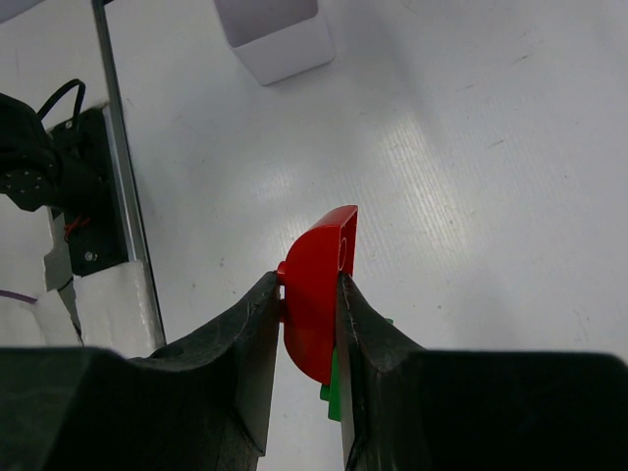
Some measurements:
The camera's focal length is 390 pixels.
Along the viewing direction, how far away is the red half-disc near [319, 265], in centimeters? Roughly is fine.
13

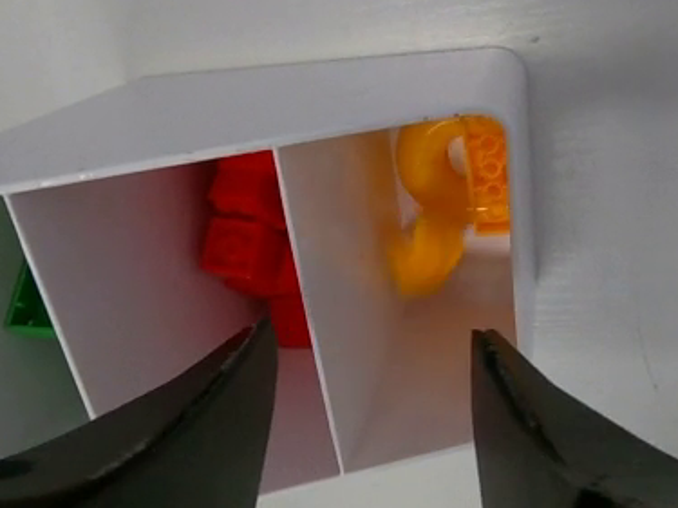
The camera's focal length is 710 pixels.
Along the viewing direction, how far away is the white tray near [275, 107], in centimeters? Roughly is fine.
18

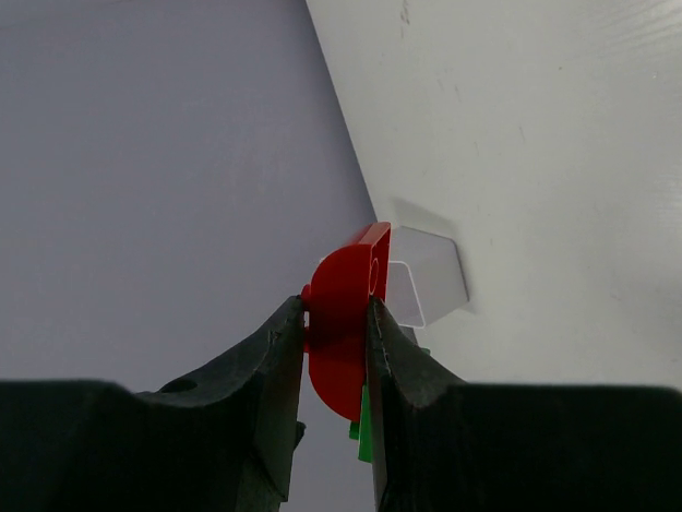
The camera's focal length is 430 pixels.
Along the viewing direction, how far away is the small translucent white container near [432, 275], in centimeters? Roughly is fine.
52

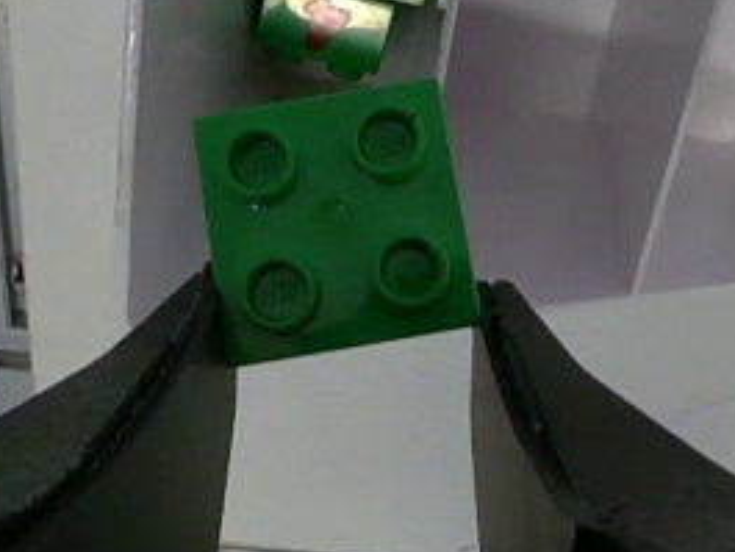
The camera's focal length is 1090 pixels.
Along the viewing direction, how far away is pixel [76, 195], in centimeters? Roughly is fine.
33

